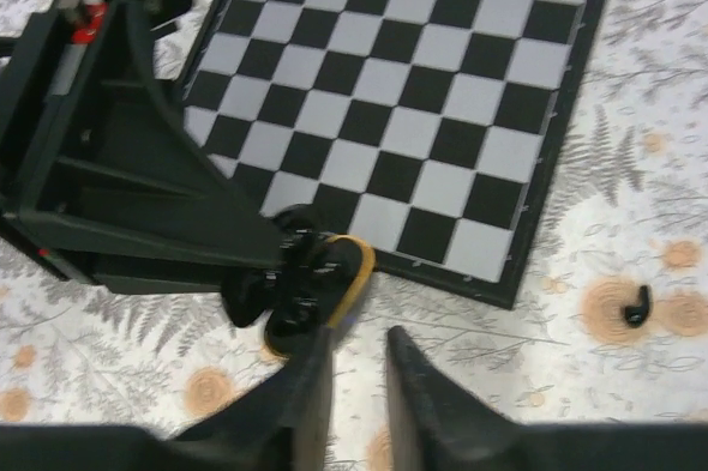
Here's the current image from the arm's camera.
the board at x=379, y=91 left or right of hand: Right.
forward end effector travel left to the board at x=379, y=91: 0.27 metres.
